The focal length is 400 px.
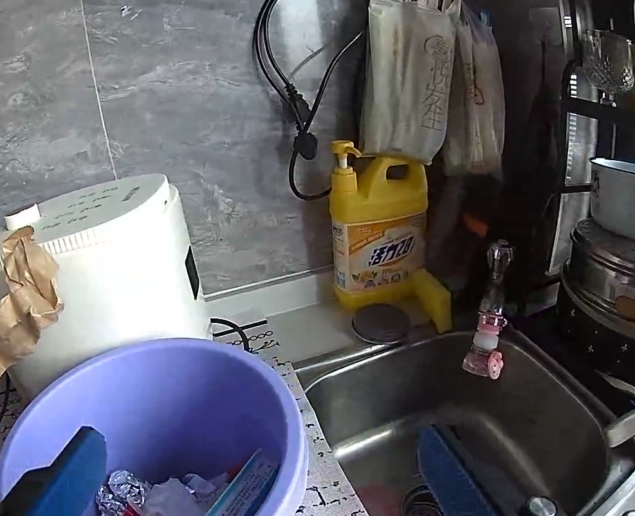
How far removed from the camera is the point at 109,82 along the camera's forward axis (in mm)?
402

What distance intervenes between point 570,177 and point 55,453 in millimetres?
679

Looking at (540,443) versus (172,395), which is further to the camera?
(540,443)

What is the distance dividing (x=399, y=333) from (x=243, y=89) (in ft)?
1.25

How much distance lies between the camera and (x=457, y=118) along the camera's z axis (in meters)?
0.51

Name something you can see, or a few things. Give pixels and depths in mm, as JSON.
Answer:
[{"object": "medicine box", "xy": [226, 510], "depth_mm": 187}, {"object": "steel sink", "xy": [534, 422], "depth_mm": 456}, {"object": "foil ball", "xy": [123, 494], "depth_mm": 237}, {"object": "purple bucket", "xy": [158, 362], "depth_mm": 269}, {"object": "yellow detergent bottle", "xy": [380, 233], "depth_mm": 530}]

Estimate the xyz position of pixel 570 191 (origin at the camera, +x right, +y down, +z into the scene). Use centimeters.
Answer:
(37.0, -10.8, 48.5)

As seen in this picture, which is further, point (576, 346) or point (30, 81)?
point (576, 346)

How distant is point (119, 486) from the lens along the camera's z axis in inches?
9.61

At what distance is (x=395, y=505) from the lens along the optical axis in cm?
43.6

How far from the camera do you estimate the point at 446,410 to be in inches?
21.71

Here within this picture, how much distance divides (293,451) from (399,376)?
373mm

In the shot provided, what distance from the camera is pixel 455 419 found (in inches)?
21.48

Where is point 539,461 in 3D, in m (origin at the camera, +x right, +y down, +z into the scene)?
(0.323, 0.264, 0.435)

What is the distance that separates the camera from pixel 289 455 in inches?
7.05

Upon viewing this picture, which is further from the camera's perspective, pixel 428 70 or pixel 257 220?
pixel 257 220

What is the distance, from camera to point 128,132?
1.427ft

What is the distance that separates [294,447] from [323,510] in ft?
0.57
